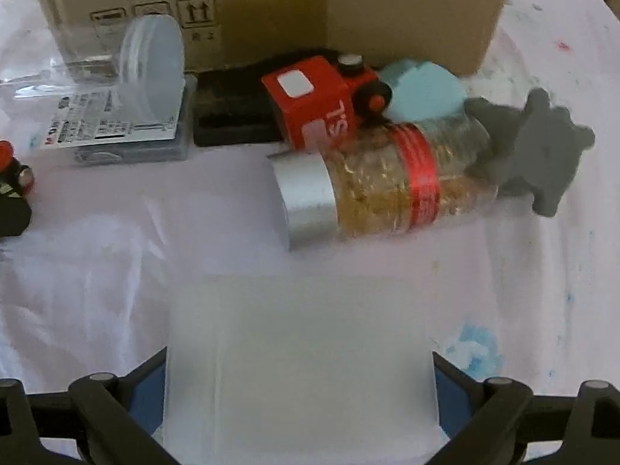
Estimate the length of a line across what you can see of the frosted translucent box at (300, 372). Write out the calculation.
Physical size ≈ 7.3 cm
Edges: (168, 367), (434, 378)
Size in pixels = √((434 - 168)² + (378 - 367)²) = 266 px
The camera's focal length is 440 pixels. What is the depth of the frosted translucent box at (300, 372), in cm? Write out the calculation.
Depth = focal length × physical size / size in pixels = 440 × 7.3 / 266 = 12.1 cm
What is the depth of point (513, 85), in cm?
24.8
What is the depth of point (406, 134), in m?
0.165
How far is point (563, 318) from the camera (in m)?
0.180
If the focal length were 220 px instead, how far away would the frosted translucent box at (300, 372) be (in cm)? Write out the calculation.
Depth = focal length × physical size / size in pixels = 220 × 7.3 / 266 = 6.0 cm
